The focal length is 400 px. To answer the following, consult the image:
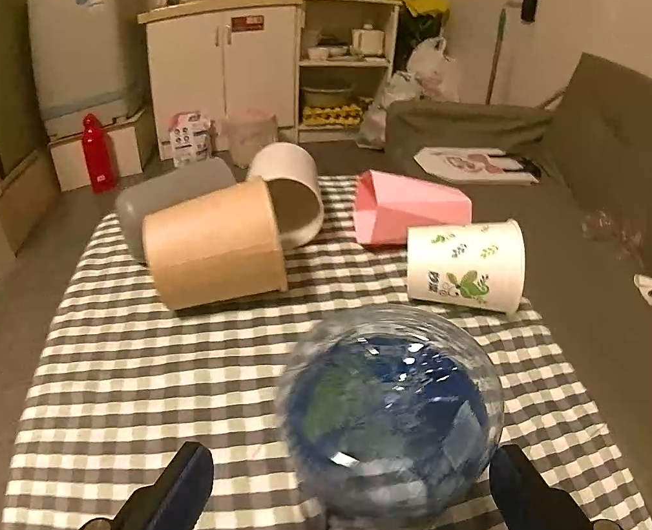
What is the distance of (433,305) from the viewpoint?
11.49 inches

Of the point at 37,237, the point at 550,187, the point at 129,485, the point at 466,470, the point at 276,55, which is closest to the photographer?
the point at 466,470

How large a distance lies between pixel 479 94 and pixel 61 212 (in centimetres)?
199.6

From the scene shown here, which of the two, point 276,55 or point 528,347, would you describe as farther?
point 276,55

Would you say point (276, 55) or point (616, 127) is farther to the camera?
point (276, 55)

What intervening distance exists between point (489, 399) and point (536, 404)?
0.15 metres

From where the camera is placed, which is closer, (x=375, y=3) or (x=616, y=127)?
(x=616, y=127)

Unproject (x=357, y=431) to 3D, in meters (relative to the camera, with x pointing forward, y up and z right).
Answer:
(0.097, -0.043, 0.008)

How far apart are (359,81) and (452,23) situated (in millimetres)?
620

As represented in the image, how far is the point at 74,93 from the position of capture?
1470 millimetres

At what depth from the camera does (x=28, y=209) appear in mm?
1411

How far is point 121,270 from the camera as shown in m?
0.33

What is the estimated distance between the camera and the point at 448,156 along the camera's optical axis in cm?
109.3

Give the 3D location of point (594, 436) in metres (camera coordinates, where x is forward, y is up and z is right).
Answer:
(0.194, -0.103, 0.173)

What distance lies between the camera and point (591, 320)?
0.58 m

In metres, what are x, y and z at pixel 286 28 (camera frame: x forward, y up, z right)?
(1.652, 1.140, -0.199)

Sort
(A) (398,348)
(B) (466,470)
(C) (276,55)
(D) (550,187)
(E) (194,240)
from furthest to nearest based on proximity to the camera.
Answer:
(C) (276,55) → (D) (550,187) → (E) (194,240) → (A) (398,348) → (B) (466,470)

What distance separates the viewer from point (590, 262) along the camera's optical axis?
725 mm

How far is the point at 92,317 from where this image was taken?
0.28 m

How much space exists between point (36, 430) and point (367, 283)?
0.27m

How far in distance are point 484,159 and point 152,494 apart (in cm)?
119.8

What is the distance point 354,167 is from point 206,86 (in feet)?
2.71

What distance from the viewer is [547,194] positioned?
973 mm
